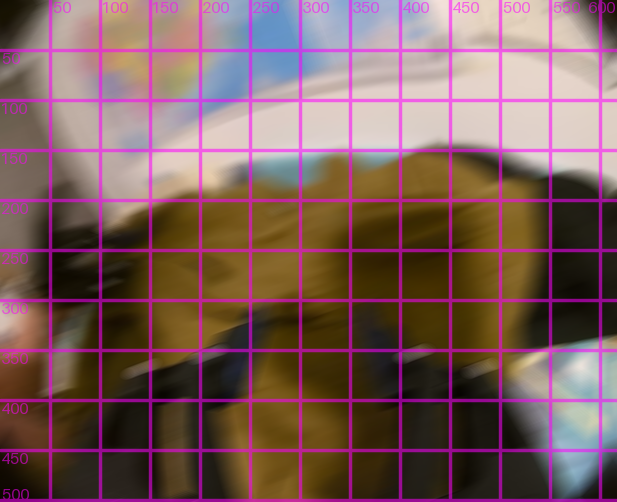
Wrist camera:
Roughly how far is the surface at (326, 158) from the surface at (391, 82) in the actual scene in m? It comes to 0.137 metres.
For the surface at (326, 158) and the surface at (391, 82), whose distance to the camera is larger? The surface at (326, 158) is farther.
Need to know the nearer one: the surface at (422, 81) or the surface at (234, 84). The surface at (422, 81).
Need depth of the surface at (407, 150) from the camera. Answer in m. It's roughly 0.267 metres from the lens.
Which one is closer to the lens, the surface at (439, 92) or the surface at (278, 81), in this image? The surface at (439, 92) sits closer.
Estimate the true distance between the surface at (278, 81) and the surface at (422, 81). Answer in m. Just about 0.188 metres.
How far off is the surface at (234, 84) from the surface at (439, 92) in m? Roughly 0.289 metres in a straight line.
